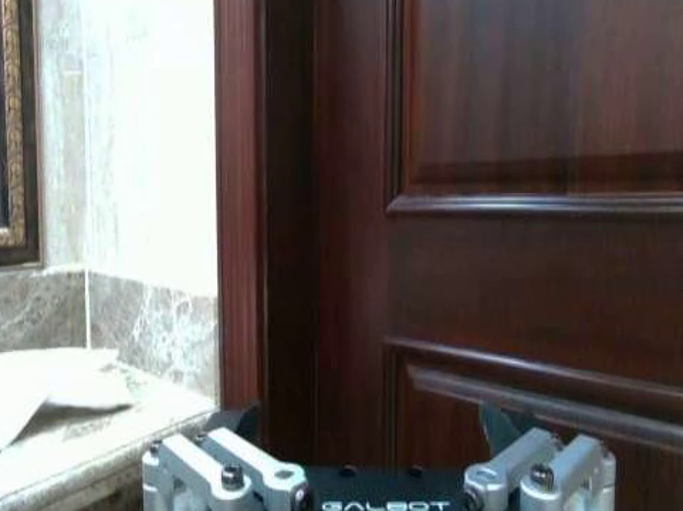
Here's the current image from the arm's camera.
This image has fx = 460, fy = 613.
Distance of the spot at (577, 152) from the lens, in cm? Number only.
44.6
how far past the spot at (567, 416) is the spot at (290, 27), depth-wise
Report lengths in cm. Number only.
14.6
Give me the range from the camera to the spot at (40, 138). Report lengths in cm. Number only.
75.3
What's the distance from my viewpoint to the spot at (291, 95), in cm? Number only.
60.4
How far is it from the spot at (290, 27) over to the spot at (226, 175), in cm? Number only.
17.0
Report the depth value at the spot at (57, 440). Report lengths in cm. Number only.
49.9
